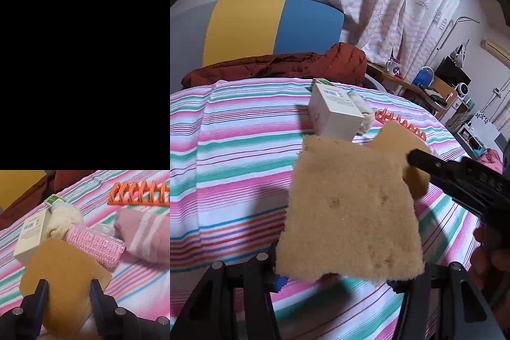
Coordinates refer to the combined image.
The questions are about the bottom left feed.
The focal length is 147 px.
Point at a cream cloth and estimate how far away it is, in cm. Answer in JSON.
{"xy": [64, 218], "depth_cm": 20.2}
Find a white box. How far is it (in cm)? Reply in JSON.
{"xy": [31, 237], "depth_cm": 21.2}
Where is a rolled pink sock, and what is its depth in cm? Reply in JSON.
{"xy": [152, 237], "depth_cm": 12.3}
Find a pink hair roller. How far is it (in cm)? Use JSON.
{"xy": [95, 244], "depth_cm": 15.9}
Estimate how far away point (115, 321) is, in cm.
7.0
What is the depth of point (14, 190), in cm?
85.3
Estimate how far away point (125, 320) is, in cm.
6.6
